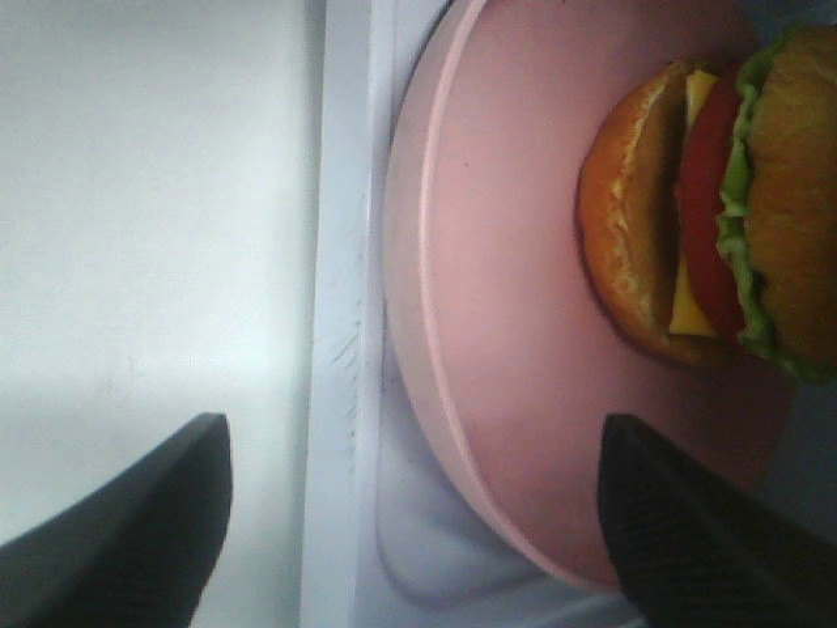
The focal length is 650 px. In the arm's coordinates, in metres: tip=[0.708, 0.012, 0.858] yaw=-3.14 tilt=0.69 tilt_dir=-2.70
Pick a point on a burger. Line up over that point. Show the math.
Burger: pixel (713, 224)
Where the gripper would land: (207, 362)
Error right in the picture ≈ 0.117 m
Error up in the picture ≈ 0.045 m
Picture right, in the arm's axes = (cos(yaw), sin(yaw)) = (cos(-3.14), sin(-3.14)) = (-1.000, -0.002)
Picture up, in the arm's axes = (-sin(yaw), cos(yaw)) = (0.002, -1.000)
Move = error right × picture right + error up × picture up = 0.117 × (-1.000, -0.002) + 0.045 × (0.002, -1.000) = (-0.117, -0.045) m
Goal = tip + move = (0.708, 0.012) + (-0.117, -0.045) = (0.591, -0.033) m
Length of the move = √((-0.117)² + (-0.045)²) = 0.125 m
Lined up before the move (within 0.02 m)? 0.125 ≥ 0.02, so no
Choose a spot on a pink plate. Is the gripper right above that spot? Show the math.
Pink plate: pixel (523, 261)
Where the gripper would land: (207, 362)
Error right in the picture ≈ 0.086 m
Error up in the picture ≈ 0.032 m
Picture right, in the arm's axes = (cos(yaw), sin(yaw)) = (cos(-3.14), sin(-3.14)) = (-1.000, -0.002)
Picture up, in the arm's axes = (-sin(yaw), cos(yaw)) = (0.002, -1.000)
Move = error right × picture right + error up × picture up = 0.086 × (-1.000, -0.002) + 0.032 × (0.002, -1.000) = (-0.086, -0.032) m
Goal = tip + move = (0.708, 0.012) + (-0.086, -0.032) = (0.622, -0.020) m
Length of the move = √((-0.086)² + (-0.032)²) = 0.092 m
Lined up (within 0.02 m)? 0.092 ≥ 0.02, so no
